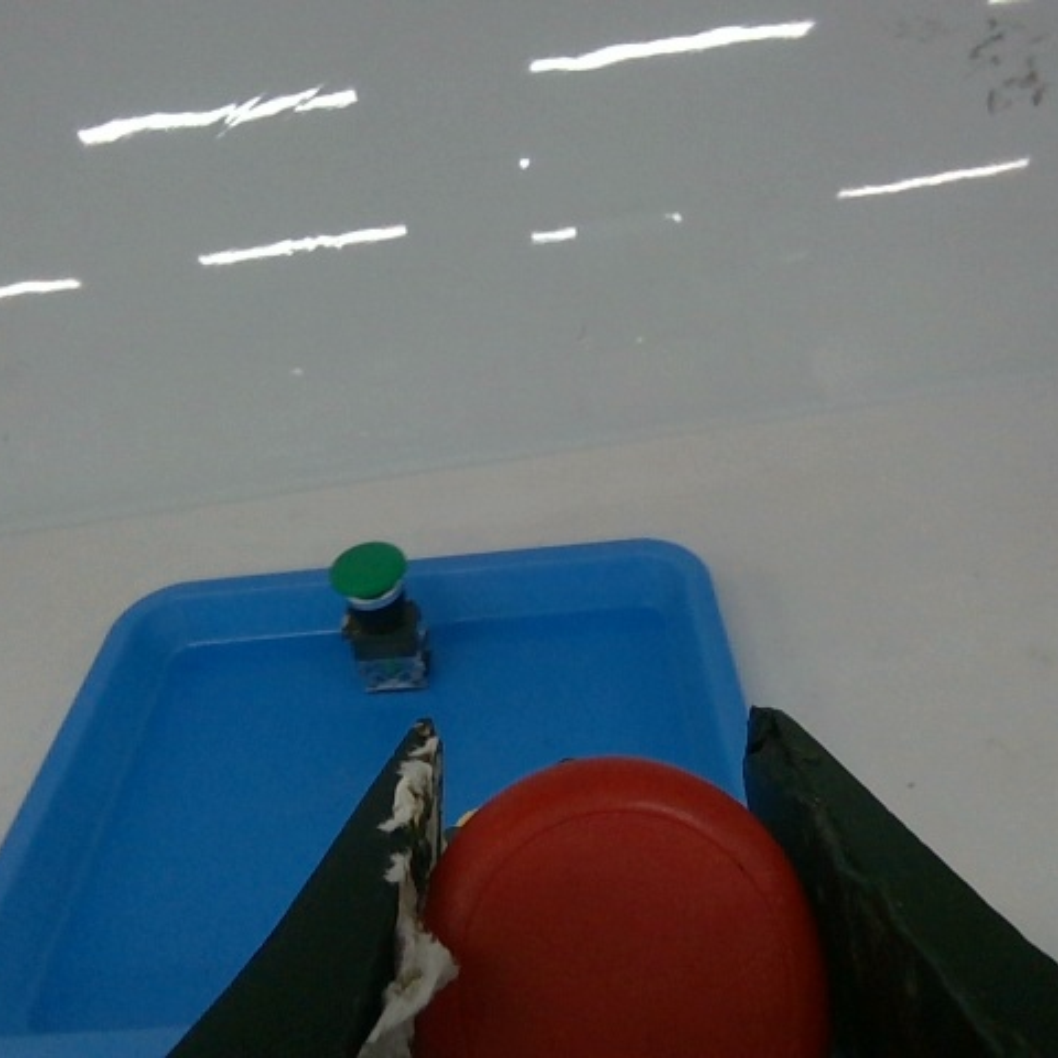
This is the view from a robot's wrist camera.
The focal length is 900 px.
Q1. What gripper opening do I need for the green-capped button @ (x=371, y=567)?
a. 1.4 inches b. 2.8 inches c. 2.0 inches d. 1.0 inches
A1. a.

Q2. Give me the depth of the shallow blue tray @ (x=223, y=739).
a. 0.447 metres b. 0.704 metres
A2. a.

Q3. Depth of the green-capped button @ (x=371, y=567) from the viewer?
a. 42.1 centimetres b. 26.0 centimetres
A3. a.

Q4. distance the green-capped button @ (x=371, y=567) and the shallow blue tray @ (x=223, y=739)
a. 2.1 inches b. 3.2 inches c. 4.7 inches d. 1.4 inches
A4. c.

